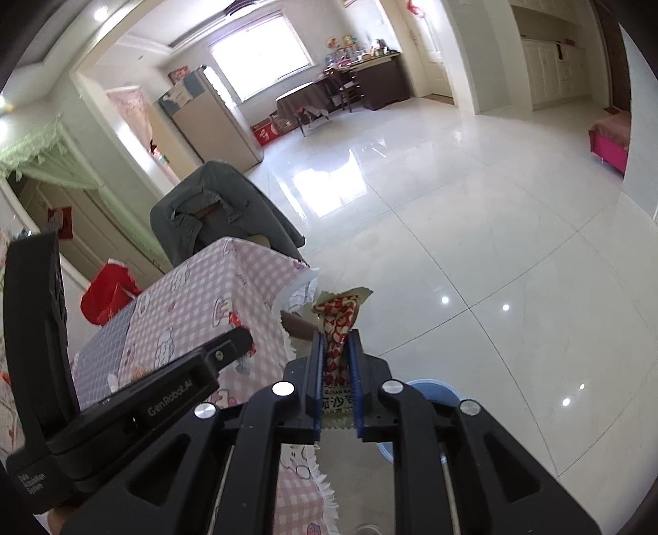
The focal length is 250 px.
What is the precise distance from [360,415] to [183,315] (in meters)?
0.418

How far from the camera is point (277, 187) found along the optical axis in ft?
8.027

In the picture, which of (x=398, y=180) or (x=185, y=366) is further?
(x=398, y=180)

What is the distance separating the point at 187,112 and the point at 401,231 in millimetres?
3257

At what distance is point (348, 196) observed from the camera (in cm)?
175.6

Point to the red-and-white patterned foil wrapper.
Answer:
[339,325]

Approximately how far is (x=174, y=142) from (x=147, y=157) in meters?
0.971

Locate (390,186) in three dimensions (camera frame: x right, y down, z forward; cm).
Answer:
(40.4, -61.4, 163.8)

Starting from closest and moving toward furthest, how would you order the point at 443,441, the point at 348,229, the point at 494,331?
the point at 443,441, the point at 494,331, the point at 348,229

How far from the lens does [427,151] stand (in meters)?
1.745

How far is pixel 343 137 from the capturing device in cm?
262.4

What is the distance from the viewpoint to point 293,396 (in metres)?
0.074

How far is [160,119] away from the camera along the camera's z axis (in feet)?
7.208

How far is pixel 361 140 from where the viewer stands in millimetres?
2365

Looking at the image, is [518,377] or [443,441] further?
[518,377]

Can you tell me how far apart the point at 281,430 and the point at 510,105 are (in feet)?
10.929

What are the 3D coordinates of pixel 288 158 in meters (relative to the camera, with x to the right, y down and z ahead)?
(-0.540, -1.459, 2.890)

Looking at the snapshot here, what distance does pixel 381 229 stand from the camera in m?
1.400
